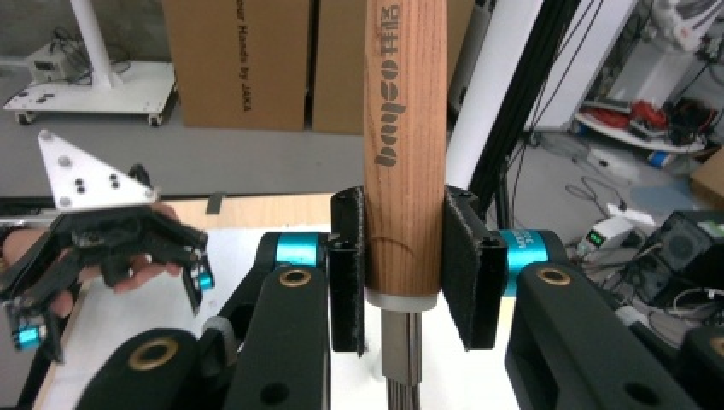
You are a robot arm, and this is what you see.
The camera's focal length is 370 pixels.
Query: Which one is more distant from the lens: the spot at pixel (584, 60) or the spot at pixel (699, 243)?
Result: the spot at pixel (584, 60)
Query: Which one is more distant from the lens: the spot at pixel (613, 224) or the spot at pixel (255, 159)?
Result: the spot at pixel (255, 159)
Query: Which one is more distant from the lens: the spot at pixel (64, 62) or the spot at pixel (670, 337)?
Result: the spot at pixel (64, 62)
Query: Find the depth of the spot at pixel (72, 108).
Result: 1.83 meters
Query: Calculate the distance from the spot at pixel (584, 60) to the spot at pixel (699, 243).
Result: 1.32 meters
